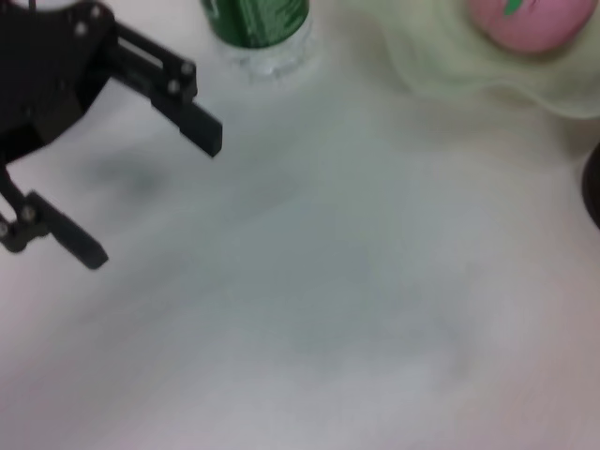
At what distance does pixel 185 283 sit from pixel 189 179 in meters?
0.060

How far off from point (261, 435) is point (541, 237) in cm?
16.8

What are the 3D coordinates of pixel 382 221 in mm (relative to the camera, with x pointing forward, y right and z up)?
(298, 40, 3)

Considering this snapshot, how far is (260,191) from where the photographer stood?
311 mm

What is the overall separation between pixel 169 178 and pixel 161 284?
61 mm

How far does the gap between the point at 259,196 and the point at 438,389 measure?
0.134 metres

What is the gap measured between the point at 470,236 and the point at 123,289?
18.2cm

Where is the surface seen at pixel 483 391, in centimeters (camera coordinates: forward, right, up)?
(26.4, 8.2, -7.6)

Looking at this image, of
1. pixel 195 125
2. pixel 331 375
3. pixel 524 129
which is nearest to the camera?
pixel 195 125

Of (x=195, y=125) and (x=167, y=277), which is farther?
(x=167, y=277)

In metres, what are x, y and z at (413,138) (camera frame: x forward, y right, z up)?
(0.313, 0.059, 0.049)

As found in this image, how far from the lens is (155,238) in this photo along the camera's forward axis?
12.09 inches

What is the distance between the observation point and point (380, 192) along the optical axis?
0.304 metres

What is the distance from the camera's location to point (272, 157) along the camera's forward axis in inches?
12.50

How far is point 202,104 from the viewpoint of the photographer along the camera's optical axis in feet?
1.095

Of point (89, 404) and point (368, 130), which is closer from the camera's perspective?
point (89, 404)

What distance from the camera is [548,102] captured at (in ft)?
1.020

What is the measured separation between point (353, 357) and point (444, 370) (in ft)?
0.141

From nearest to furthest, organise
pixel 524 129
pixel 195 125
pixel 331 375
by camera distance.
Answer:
pixel 195 125
pixel 331 375
pixel 524 129

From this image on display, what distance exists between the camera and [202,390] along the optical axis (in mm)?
277

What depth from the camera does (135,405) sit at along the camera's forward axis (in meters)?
0.277

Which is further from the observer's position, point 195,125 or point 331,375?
point 331,375

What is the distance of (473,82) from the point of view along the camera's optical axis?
1.046ft
